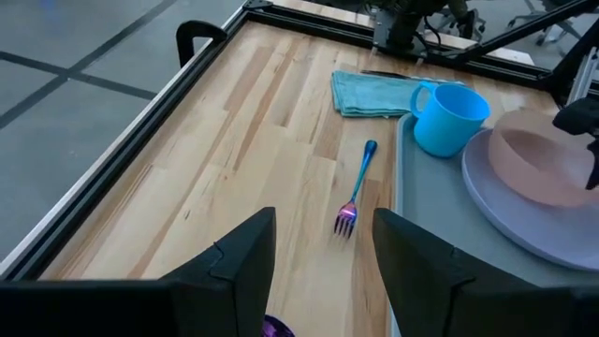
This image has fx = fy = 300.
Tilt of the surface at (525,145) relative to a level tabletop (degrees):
57
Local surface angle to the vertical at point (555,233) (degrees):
89
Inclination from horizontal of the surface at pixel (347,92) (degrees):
5
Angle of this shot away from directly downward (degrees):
41
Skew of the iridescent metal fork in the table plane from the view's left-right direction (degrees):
70
